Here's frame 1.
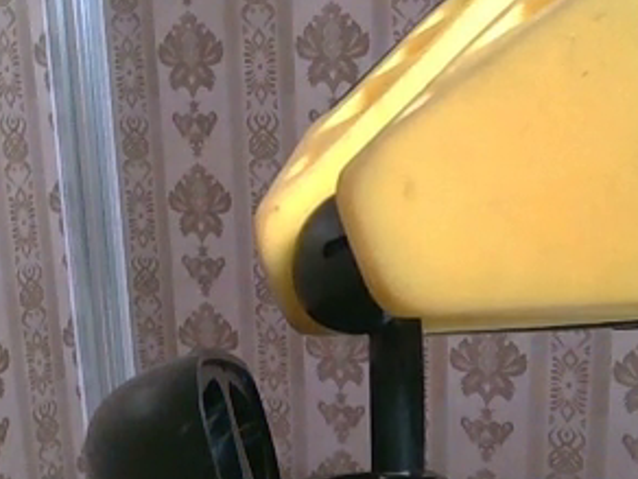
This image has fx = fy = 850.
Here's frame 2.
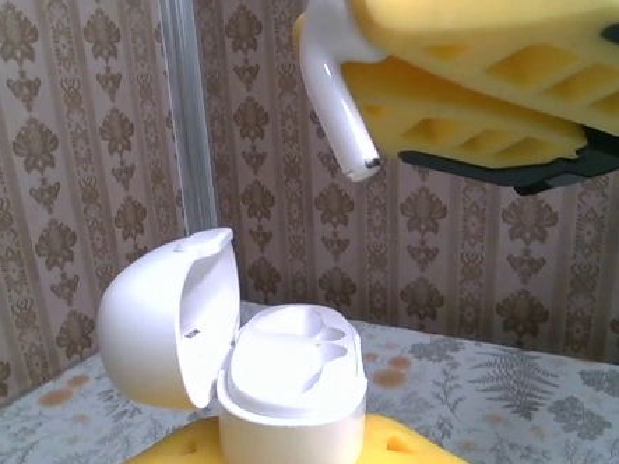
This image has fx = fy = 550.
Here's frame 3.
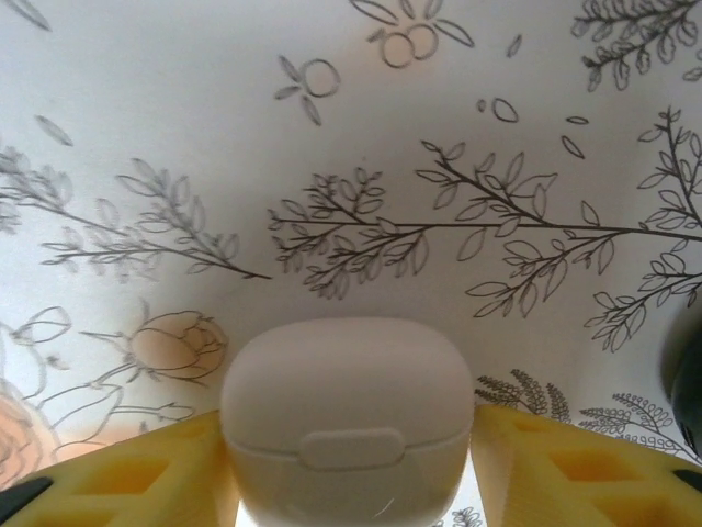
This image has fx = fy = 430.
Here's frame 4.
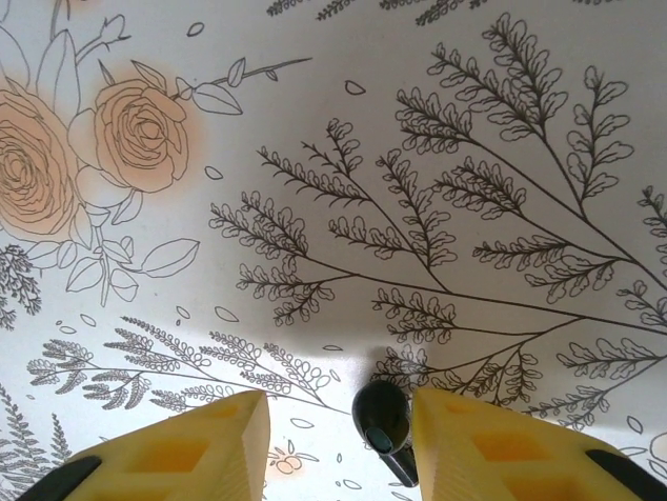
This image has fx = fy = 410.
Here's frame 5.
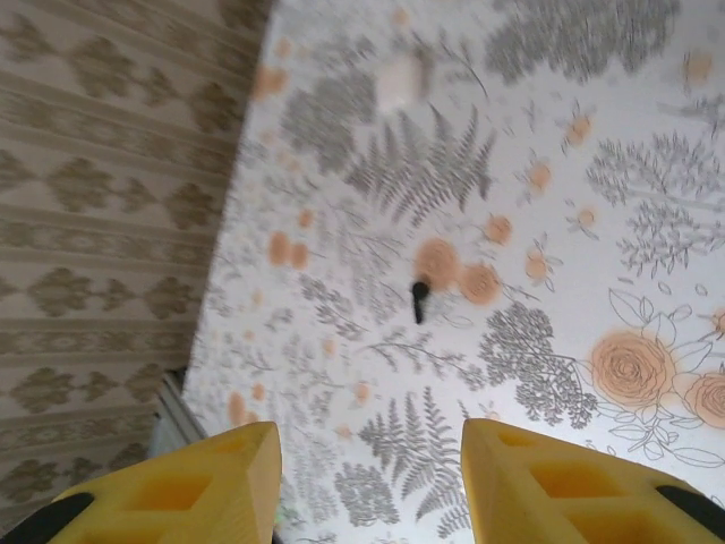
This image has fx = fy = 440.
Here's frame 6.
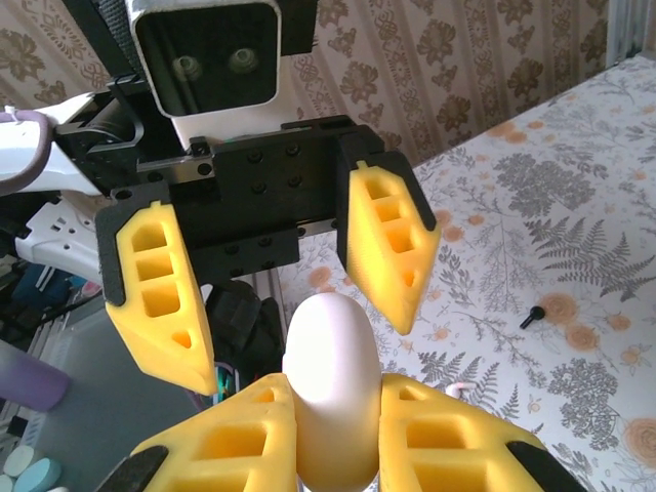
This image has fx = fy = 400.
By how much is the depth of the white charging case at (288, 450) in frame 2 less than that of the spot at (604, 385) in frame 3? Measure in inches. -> 1.1 inches
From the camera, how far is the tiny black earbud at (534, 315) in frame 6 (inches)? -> 17.3 inches
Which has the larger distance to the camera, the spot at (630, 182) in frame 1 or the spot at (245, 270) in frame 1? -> the spot at (245, 270) in frame 1
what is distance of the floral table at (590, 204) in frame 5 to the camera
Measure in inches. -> 10.3 inches
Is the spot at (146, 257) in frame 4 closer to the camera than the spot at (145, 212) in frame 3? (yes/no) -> no
